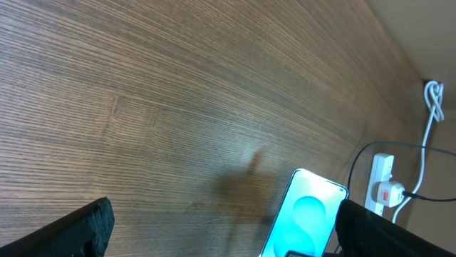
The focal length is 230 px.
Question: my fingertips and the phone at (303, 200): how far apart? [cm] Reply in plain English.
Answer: The phone at (303, 200) lies roughly 21.4 cm from the fingertips.

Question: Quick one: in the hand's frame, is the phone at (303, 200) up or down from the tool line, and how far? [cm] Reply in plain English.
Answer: The TCP, moving up or down in the tool frame to center on the phone at (303, 200), needs to go 13.0 cm down.

